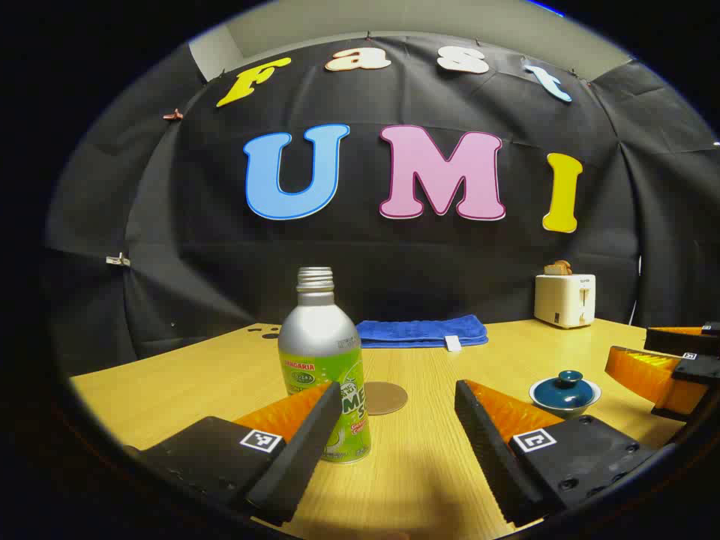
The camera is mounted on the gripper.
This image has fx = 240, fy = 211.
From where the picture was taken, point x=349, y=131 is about 21.4 inches away.
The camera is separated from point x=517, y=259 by 22.3 inches.
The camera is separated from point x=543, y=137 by 18.2 inches.
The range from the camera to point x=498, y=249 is 22.3 inches.
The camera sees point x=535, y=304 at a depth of 22.6 inches.
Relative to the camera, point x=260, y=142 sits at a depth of 22.5 inches.
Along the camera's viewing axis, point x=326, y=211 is 23.4 inches out.
